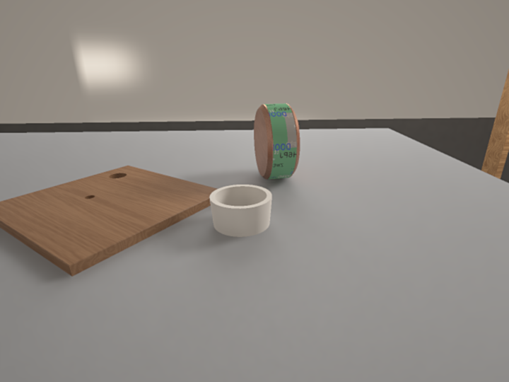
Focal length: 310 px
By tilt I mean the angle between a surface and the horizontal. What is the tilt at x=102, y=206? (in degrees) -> 0°.
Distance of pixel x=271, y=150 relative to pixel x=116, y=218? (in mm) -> 160 mm.
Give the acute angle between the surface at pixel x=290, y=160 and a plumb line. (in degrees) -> 15°.
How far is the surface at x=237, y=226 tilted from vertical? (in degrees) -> 4°.
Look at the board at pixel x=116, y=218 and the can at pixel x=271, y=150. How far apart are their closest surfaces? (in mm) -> 53 mm.
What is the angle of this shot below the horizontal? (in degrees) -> 22°.
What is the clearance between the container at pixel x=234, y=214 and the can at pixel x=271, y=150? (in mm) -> 56 mm.
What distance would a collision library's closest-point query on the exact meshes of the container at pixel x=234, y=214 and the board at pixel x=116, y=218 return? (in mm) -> 22 mm.
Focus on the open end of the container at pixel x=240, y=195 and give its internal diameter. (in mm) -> 43 mm.
